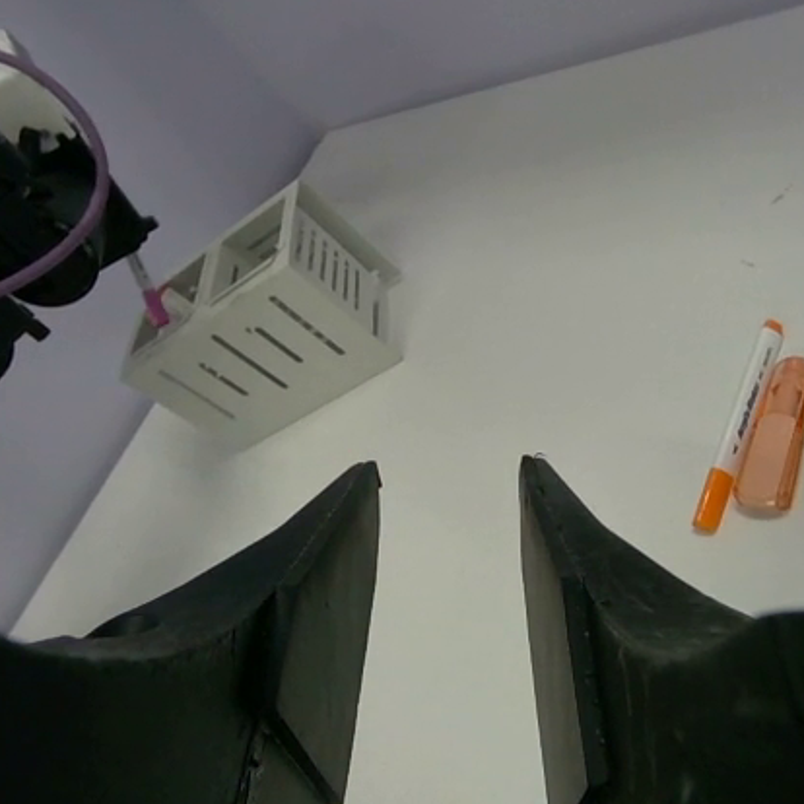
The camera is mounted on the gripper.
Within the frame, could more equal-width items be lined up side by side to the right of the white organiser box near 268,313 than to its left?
Yes.
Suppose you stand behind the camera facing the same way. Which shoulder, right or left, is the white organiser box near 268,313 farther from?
Right.
